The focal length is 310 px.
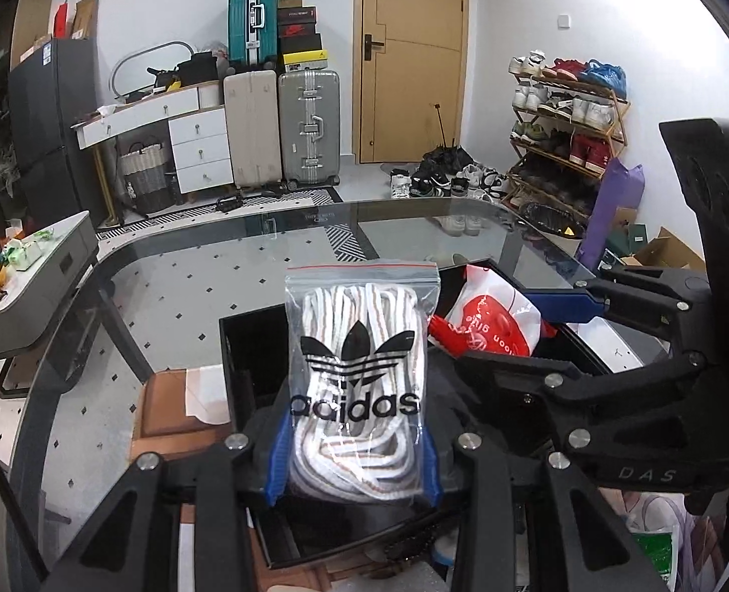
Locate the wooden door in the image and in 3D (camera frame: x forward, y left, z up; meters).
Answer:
[408,66], at (1.840, -0.350, 1.747)

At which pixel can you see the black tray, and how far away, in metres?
(256, 341), 0.156 metres

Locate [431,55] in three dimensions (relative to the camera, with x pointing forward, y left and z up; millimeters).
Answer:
(1808, -534, 1875)

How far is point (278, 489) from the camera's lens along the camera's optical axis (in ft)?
0.229

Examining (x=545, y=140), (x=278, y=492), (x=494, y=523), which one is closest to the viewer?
(x=494, y=523)

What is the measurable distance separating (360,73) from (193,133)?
1.247m

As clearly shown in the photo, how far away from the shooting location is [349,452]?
88 mm

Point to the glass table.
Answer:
[206,281]

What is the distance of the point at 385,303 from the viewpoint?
5.23 inches

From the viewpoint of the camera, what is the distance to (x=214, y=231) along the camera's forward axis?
419 mm

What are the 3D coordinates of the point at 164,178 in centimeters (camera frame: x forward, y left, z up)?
(151.3, 123.6, 74.4)

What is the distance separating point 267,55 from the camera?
126.8 cm

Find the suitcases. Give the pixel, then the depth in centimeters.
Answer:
(308, 126), 154.3 centimeters

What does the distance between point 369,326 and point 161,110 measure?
188.8cm

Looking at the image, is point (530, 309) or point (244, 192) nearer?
point (530, 309)

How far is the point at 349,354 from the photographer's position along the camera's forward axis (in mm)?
114

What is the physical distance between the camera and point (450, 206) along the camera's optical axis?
0.519 m

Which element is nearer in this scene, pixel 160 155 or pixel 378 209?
pixel 378 209

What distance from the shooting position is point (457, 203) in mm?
522

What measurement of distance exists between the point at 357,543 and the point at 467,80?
2.804m

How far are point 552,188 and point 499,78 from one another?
3.675 ft
